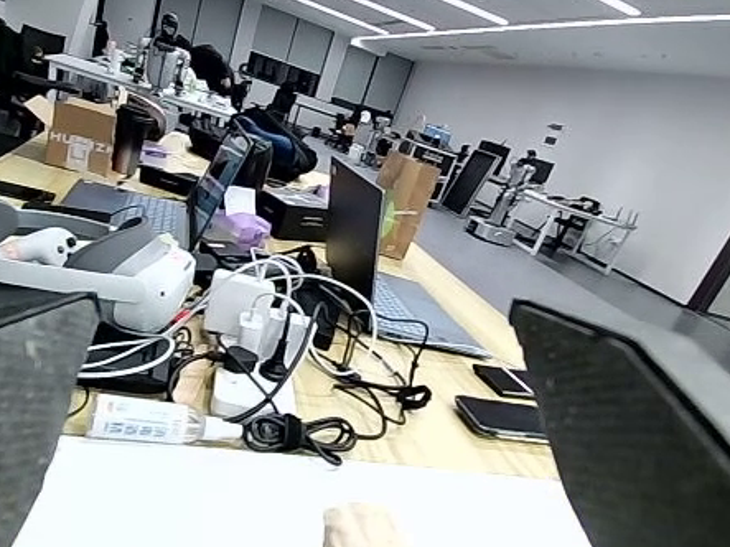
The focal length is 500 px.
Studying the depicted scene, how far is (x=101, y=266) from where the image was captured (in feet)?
1.595

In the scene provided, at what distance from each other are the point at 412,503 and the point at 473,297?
0.861m

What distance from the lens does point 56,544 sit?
311 mm

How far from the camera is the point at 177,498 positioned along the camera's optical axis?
1.256 ft

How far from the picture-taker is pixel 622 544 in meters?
0.068

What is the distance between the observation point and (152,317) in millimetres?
506

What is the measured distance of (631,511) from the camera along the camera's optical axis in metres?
0.066

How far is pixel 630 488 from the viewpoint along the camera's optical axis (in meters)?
0.067

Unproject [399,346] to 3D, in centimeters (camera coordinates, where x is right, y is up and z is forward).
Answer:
(5.6, -12.2, 84.0)

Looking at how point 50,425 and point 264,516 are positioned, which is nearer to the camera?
point 50,425

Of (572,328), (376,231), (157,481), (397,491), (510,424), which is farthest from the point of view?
(376,231)

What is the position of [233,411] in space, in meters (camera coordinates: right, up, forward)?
(-0.135, -0.141, 0.493)

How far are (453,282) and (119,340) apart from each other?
1.007 meters

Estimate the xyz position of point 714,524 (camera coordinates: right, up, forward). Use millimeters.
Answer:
(36, -26, 55)

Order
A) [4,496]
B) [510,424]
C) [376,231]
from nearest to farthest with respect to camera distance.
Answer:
[4,496] → [510,424] → [376,231]

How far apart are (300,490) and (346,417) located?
0.160m

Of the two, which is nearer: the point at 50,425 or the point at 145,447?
the point at 50,425

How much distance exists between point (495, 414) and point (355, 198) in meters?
0.445

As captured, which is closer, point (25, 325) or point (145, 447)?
point (25, 325)

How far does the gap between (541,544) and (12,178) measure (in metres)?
1.072

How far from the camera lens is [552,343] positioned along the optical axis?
0.277 ft

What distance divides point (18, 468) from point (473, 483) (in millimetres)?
558

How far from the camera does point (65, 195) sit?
94.6cm
